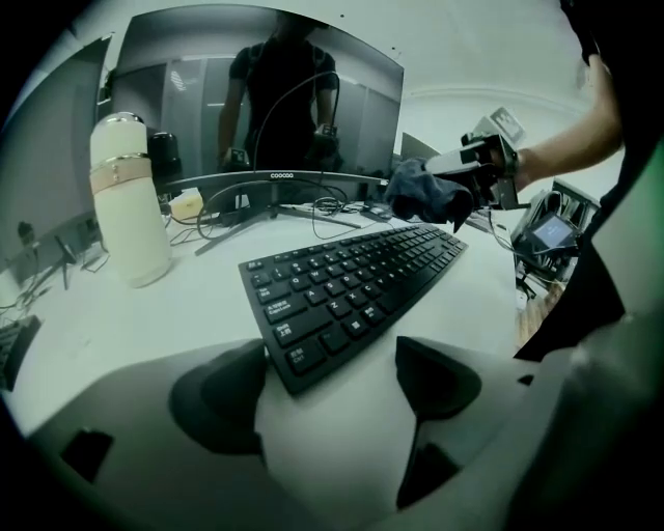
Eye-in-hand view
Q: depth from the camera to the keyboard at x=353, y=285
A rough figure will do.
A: 13 centimeters from the camera.
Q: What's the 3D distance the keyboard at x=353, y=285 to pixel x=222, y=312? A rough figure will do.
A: Straight line: 12 centimeters.
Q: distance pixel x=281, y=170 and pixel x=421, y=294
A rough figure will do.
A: The distance is about 31 centimeters.
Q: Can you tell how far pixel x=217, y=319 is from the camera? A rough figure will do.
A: Looks like 12 centimeters.
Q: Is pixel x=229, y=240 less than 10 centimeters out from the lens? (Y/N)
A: N
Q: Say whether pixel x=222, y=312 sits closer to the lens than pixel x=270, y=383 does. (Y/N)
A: N
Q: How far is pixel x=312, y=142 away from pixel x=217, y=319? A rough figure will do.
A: 34 centimeters or so.
